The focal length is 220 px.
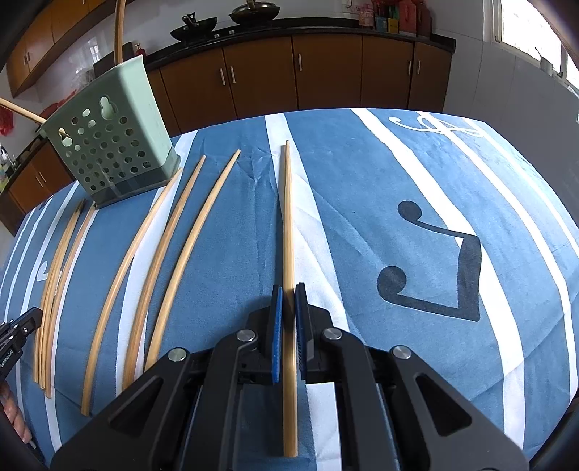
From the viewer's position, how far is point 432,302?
0.384ft

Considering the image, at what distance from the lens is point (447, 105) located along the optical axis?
1175mm

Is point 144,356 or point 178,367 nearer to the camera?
point 178,367

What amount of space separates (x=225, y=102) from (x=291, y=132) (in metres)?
1.16

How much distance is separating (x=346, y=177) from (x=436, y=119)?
271 millimetres

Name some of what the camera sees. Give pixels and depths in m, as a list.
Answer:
- separate chopstick (288, 217): 0.167 m

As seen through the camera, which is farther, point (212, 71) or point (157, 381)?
point (212, 71)

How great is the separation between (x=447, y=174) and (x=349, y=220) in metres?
0.14

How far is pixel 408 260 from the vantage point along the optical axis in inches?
5.42

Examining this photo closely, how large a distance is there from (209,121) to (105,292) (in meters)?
1.35

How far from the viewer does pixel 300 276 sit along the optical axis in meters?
0.14

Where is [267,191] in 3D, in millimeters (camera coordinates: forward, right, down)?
(191, -19, -38)

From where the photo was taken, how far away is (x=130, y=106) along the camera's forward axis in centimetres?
13.7

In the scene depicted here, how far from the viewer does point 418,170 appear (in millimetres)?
198

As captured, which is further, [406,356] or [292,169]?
[292,169]

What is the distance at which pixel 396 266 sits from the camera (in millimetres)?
136

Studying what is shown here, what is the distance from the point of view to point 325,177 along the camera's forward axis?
0.20m

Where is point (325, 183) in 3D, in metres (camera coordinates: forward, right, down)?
(0.192, 0.032, -0.045)
